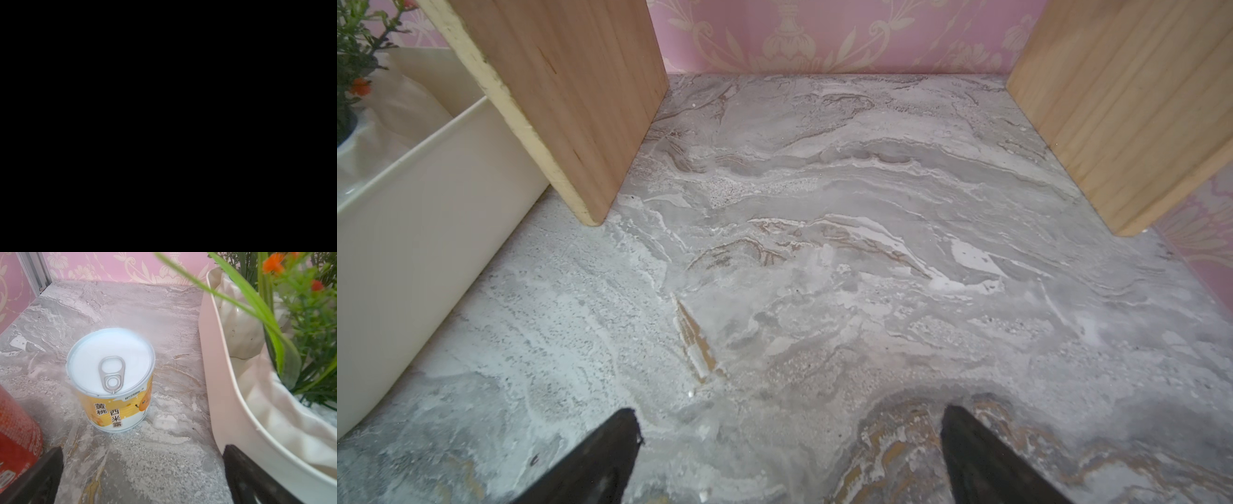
Taken left-right from the claw, the yellow peach can near (111, 378) is located 1.0 inches to the left.
